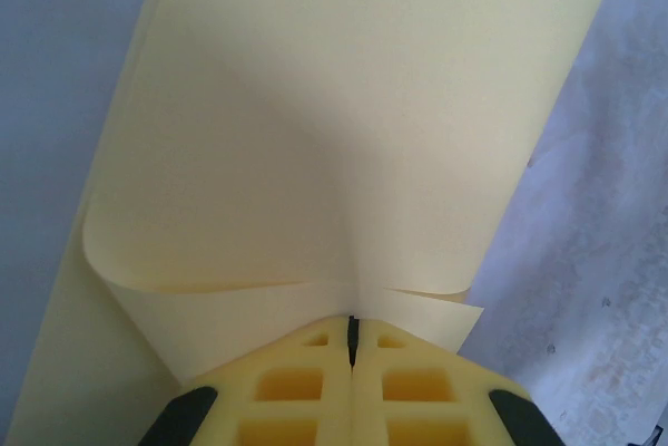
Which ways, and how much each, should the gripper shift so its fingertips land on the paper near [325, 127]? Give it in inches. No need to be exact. left: 0, up: 2, forward: 0
